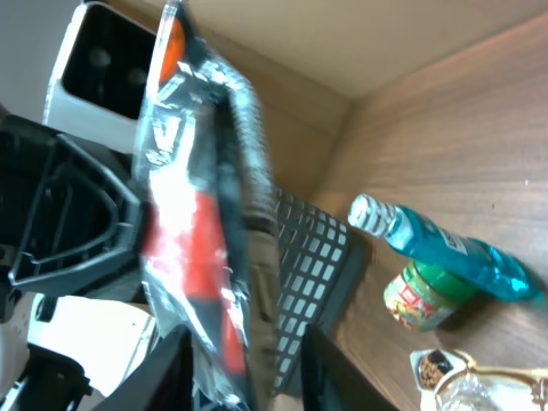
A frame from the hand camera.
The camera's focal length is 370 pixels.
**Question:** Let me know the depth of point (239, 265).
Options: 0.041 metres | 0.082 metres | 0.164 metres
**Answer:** 0.082 metres

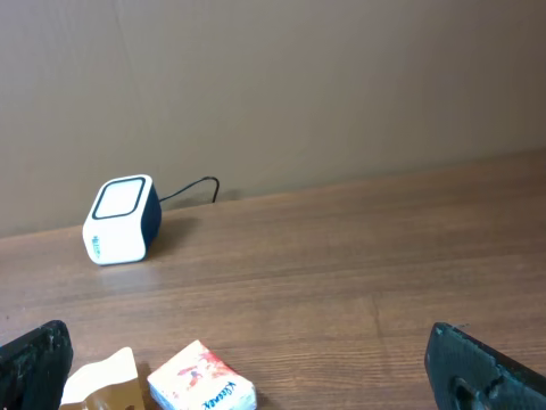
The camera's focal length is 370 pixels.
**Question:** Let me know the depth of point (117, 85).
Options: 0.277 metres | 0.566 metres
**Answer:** 0.566 metres

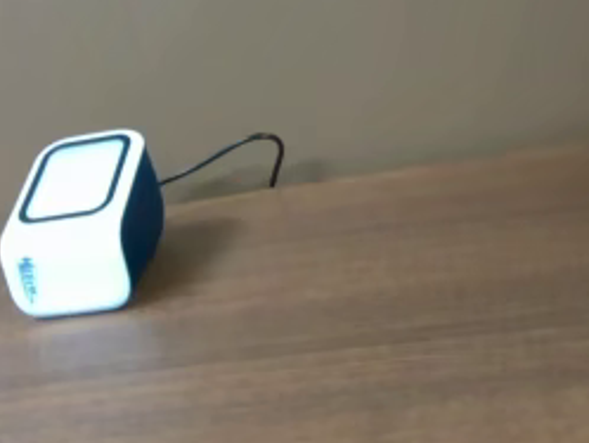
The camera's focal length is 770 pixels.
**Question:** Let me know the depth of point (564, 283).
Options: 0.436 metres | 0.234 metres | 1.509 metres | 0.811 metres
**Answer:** 0.436 metres

